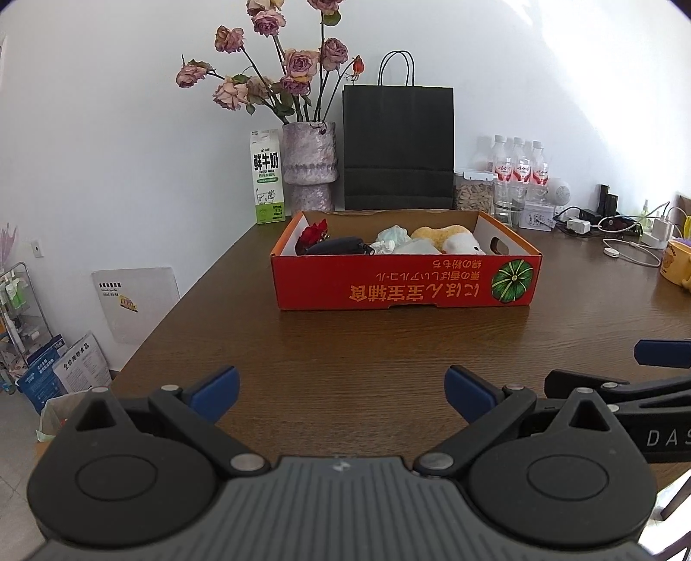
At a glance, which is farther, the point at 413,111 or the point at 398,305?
the point at 413,111

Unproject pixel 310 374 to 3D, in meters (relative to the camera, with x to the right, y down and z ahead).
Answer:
(-0.029, 0.079, 0.288)

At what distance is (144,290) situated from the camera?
100.7 centimetres

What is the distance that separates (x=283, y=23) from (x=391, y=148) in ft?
1.22

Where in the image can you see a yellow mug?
[678, 268]

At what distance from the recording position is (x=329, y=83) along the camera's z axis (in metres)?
0.70

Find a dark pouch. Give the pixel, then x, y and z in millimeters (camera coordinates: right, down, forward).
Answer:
[337,246], at (-6, -47, 361)

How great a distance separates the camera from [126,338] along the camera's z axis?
111.4 centimetres

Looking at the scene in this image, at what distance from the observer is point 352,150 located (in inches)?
27.21

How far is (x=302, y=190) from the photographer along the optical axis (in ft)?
2.42

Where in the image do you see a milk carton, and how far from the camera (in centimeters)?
[267,177], 73.7 centimeters

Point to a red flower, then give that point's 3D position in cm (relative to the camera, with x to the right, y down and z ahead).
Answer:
(313,231), at (-4.2, -8.2, 45.6)

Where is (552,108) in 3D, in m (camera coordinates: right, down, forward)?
(0.603, -0.521, 0.676)

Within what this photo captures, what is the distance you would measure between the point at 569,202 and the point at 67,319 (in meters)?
2.07

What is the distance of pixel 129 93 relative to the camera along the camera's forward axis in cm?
70.9

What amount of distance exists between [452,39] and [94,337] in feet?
5.75

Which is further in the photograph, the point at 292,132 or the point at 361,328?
the point at 292,132

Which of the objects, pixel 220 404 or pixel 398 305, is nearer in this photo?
pixel 220 404

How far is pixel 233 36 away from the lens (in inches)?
19.36

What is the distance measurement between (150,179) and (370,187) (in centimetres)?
68.3

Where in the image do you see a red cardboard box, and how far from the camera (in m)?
(402,289), 0.368 m

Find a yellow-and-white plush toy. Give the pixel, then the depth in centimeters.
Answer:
[454,240], 43.0 centimeters

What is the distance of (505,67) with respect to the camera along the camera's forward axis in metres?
0.64
